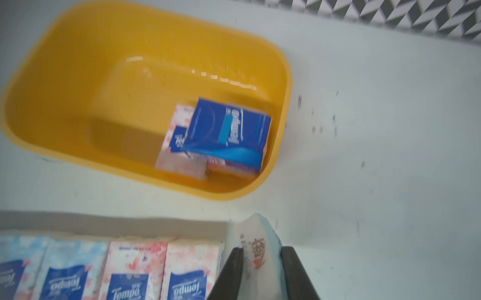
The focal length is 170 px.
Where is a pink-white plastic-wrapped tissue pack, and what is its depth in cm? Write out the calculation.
Pixel: (136, 260)
Endpoints: (104, 270), (163, 271)
Size in the image = sqrt((163 - 104)**2 + (271 - 270)**2) = 59 px
Actual size ~ 5.4 cm
Depth = focal length * actual size / size in the image = 170 * 5.4 / 59 = 15.6 cm
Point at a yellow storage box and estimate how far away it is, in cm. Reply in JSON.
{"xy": [122, 59], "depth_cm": 23.4}
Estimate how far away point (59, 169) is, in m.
0.20
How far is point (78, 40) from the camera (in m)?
0.19
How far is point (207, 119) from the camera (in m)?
0.16
